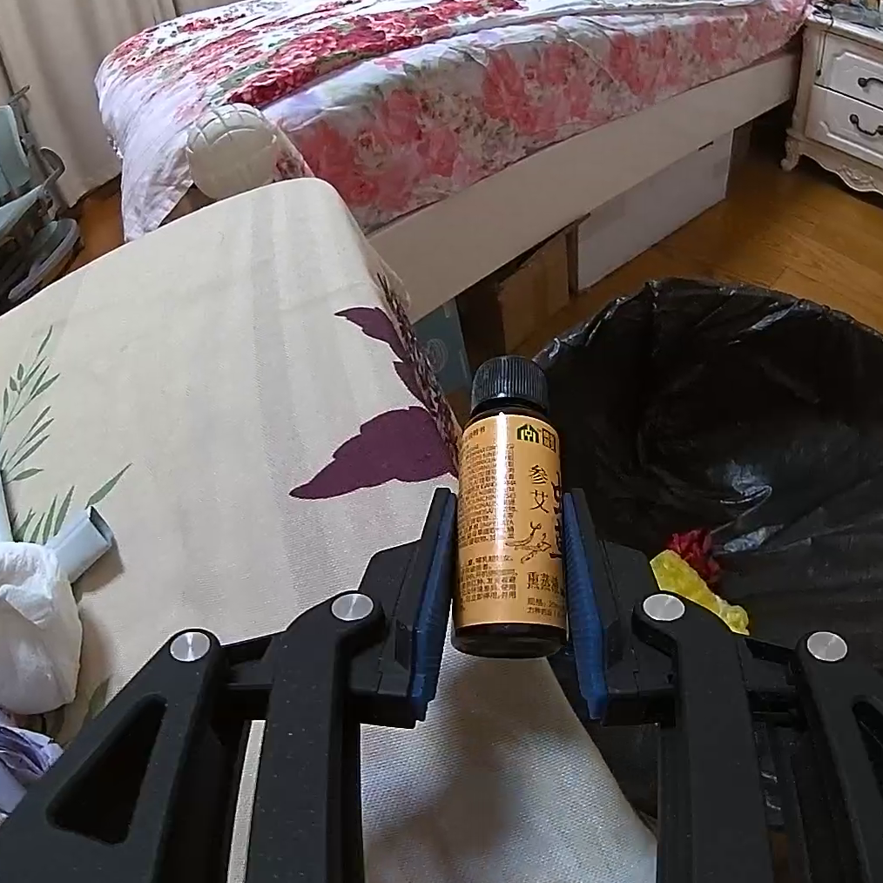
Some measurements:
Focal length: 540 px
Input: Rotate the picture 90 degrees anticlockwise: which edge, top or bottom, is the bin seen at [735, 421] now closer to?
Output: top
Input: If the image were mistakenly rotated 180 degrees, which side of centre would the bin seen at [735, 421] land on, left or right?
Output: left
